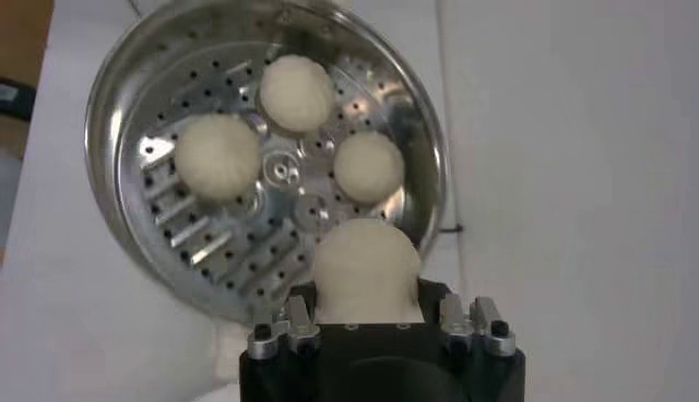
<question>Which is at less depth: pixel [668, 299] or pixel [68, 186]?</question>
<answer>pixel [668, 299]</answer>
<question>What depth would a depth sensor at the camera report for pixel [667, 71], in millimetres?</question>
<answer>354 mm</answer>
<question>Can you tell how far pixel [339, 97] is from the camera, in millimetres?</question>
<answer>396 mm</answer>
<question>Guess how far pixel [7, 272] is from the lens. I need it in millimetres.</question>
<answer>379 mm</answer>
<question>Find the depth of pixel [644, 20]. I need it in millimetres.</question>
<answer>377 mm</answer>
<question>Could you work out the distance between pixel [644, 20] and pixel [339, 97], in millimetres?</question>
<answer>334 mm</answer>
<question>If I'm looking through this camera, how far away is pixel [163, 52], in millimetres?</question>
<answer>319 mm</answer>
